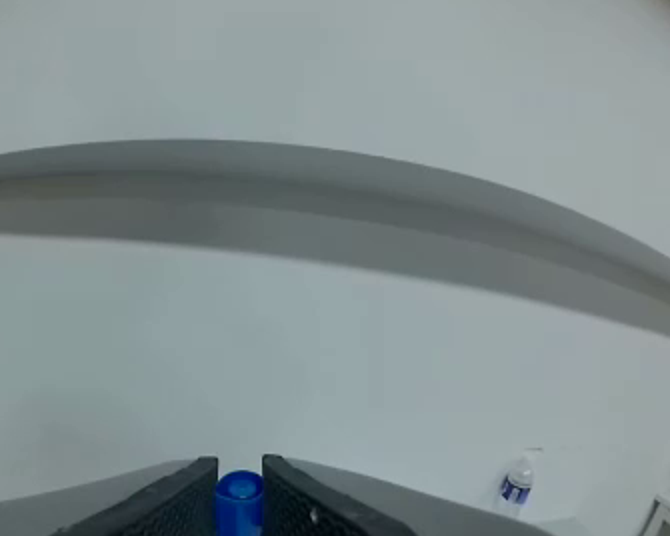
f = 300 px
From where the picture was taken, pixel (287, 295) is about 519 mm away.
Subtracting the depth of pixel (67, 153) from that of pixel (65, 213) gives 87 mm.
Going straight from pixel (287, 295) to pixel (31, 247) covers 561 mm.
Measured from the camera, pixel (31, 247) is 426 mm away.
The 3D distance between pixel (419, 303) and pixel (65, 213) comes to 715 mm.
The camera is separated from pixel (251, 443) by 483 mm.
